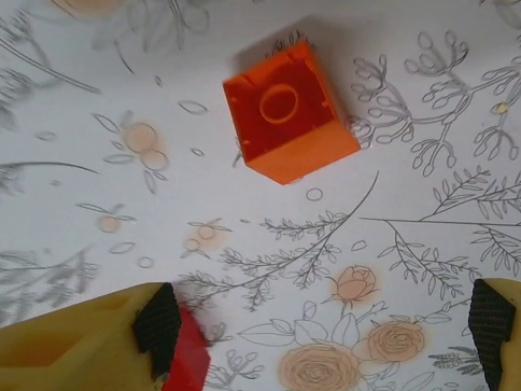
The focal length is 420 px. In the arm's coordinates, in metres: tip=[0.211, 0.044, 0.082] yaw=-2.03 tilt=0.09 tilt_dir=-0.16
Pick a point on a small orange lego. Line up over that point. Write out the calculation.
Small orange lego: at (293, 134)
Spot straight below the gripper: (326, 168)
Gap right in the image ≈ -0.010 m
Gap up in the image ≈ 0.024 m
Image right, in the arm's axes = (cos(yaw), sin(yaw)) = (cos(-2.03), sin(-2.03)) = (-0.443, -0.896)
Image up, in the arm's axes = (-sin(yaw), cos(yaw)) = (0.896, -0.443)
Move = gap right × image right + gap up × image up = -0.010 × (-0.443, -0.896) + 0.024 × (0.896, -0.443) = (0.026, -0.002) m
New position = tip + move = (0.211, 0.044) + (0.026, -0.002) = (0.237, 0.042) m
Length of the move = √(0.026² + (-0.002)²) = 0.026 m
Lined up before moving (within 0.02 m)? 0.026 ≥ 0.02, so no
